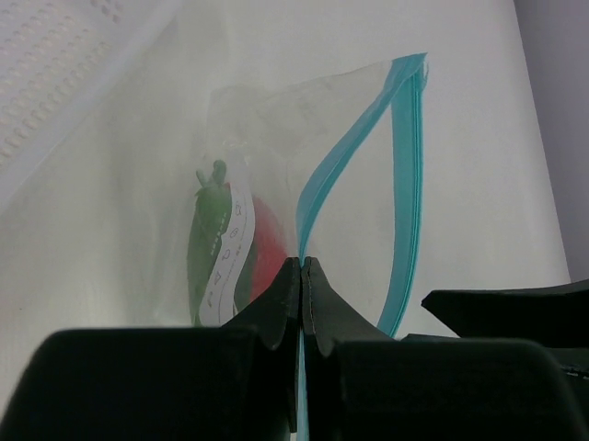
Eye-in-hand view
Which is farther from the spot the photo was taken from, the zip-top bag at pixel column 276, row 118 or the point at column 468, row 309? the zip-top bag at pixel column 276, row 118
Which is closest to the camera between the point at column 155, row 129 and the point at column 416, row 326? the point at column 155, row 129
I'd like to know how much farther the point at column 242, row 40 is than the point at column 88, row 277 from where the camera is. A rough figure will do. 10 cm
